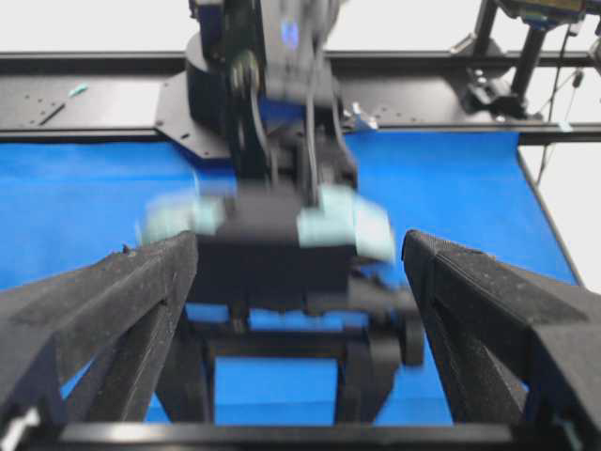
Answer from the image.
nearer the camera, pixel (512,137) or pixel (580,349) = pixel (580,349)
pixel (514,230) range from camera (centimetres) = 59.3
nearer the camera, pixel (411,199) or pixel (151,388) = pixel (151,388)
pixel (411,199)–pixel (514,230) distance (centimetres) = 10.5
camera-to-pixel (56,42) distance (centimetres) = 81.8
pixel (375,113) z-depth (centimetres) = 72.1
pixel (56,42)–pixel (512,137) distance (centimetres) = 60.7
